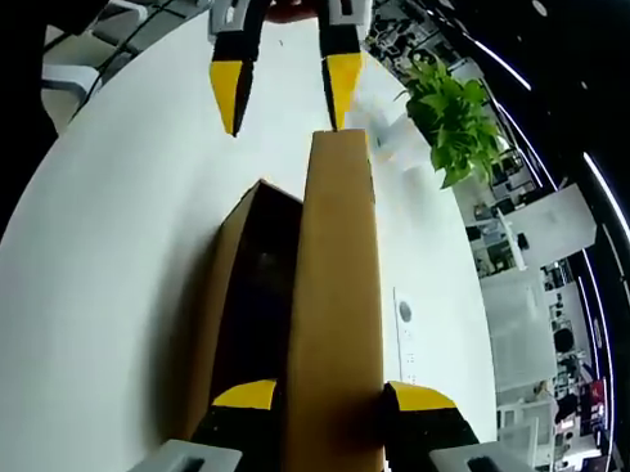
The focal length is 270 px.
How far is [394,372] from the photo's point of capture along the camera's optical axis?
0.388m

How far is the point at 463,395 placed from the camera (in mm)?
507

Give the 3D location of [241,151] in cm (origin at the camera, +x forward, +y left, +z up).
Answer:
(38.2, 11.0, 12.8)

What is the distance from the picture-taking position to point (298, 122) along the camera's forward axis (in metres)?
0.517

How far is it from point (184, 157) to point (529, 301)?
3.802 feet

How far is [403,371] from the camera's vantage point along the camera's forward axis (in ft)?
1.321

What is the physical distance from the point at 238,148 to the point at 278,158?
0.072 metres

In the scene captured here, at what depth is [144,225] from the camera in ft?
0.807

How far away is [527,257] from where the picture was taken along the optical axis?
11.662 ft

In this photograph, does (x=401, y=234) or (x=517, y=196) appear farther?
(x=517, y=196)

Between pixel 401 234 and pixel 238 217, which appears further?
pixel 401 234

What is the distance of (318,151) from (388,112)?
0.960 meters

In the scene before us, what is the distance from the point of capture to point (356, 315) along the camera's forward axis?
11.1 centimetres

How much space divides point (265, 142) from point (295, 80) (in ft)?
0.973

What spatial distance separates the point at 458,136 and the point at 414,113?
12.4 centimetres

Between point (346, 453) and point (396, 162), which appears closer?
point (346, 453)

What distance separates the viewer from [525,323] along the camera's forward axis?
0.763 meters

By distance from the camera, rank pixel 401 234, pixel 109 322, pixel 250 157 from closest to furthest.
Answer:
pixel 109 322, pixel 250 157, pixel 401 234

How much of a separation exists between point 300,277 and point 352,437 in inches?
2.95

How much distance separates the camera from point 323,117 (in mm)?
594

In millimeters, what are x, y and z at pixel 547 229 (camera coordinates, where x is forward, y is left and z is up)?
(3426, -4004, 231)

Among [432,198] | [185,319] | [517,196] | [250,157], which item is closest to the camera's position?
[185,319]

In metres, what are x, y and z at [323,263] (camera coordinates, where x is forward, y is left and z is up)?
(0.128, -0.004, -0.013)
